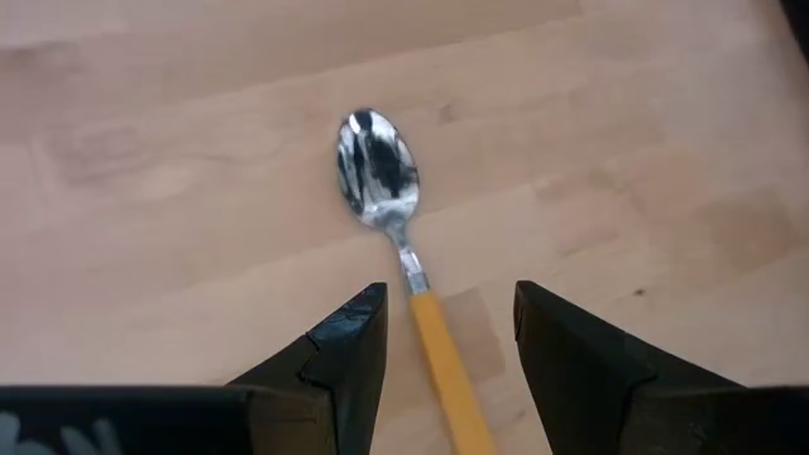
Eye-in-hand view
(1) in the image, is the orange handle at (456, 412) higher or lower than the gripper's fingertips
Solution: lower
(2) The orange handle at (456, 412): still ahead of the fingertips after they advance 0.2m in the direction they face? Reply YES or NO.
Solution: NO
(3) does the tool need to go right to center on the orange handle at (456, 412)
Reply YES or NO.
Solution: YES
